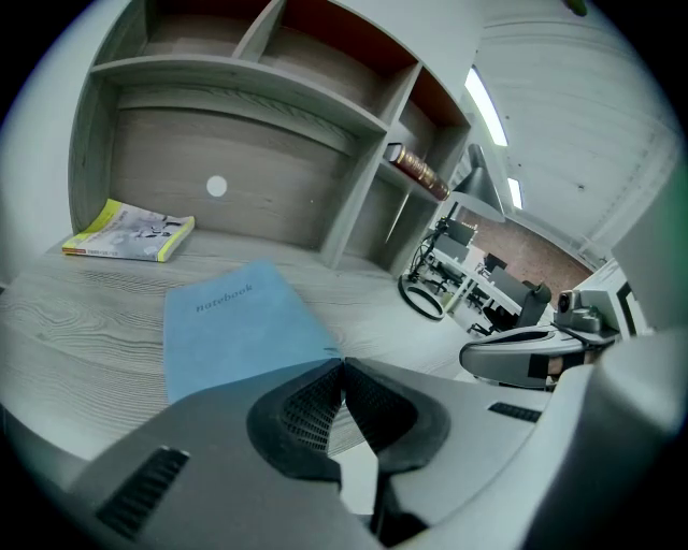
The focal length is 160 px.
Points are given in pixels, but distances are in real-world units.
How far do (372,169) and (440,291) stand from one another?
327.4cm

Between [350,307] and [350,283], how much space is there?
95 millimetres

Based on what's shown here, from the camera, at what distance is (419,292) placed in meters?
0.492

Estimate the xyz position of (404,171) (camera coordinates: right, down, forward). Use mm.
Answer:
(136, -234, 311)

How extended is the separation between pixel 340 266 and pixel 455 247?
87.12 inches

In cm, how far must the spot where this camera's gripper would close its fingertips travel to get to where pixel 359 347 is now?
12.2

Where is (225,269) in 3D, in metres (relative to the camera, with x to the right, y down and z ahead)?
(-0.208, -0.012, 0.249)

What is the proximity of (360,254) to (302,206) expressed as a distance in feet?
0.901

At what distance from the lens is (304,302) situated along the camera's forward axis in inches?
10.27

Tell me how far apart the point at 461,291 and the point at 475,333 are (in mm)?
822

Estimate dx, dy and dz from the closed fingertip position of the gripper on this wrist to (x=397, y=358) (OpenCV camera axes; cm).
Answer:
(7.4, 7.2, 11.5)

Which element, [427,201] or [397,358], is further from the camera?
[427,201]

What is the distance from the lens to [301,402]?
0.210 ft

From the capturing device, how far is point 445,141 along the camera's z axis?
0.383 meters

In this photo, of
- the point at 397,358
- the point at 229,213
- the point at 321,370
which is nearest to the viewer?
the point at 321,370

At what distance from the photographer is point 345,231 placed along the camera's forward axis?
0.361 m

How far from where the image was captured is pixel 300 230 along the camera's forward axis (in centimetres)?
45.2

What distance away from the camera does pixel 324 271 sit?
1.264ft

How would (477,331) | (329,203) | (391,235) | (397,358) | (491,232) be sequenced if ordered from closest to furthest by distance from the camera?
(397,358)
(329,203)
(391,235)
(477,331)
(491,232)

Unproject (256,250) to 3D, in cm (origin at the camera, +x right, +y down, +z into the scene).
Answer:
(-20.0, -5.8, 34.5)

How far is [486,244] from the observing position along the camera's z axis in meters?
3.019

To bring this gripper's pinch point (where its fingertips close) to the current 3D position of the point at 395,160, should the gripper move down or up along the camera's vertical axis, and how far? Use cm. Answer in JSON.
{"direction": "up", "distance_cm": 29.2}

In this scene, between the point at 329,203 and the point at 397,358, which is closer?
the point at 397,358

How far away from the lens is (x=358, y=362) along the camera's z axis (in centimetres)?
10.0

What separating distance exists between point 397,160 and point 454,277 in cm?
294.7

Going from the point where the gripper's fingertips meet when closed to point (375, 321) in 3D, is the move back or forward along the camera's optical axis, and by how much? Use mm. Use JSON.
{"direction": "forward", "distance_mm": 178}

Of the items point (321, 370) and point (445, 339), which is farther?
point (445, 339)
